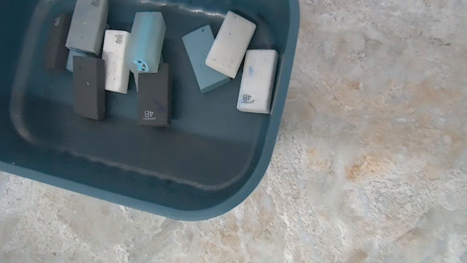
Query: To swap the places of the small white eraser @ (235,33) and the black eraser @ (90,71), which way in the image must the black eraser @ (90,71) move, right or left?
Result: Right.
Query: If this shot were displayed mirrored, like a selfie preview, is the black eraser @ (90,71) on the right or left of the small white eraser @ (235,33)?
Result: Right.
